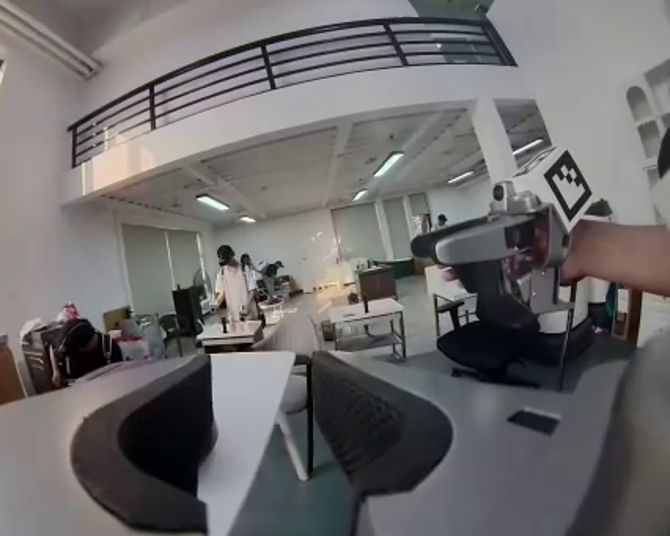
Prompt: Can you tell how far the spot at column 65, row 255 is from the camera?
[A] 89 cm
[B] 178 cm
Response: [B] 178 cm

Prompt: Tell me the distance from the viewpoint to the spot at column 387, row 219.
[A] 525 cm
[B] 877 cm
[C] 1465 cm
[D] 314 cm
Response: [A] 525 cm

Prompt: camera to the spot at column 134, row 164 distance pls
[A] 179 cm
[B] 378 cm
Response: [A] 179 cm

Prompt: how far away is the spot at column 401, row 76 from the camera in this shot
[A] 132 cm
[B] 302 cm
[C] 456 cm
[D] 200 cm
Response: [D] 200 cm

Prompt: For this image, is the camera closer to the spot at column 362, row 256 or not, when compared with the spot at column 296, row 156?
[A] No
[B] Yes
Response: [A] No

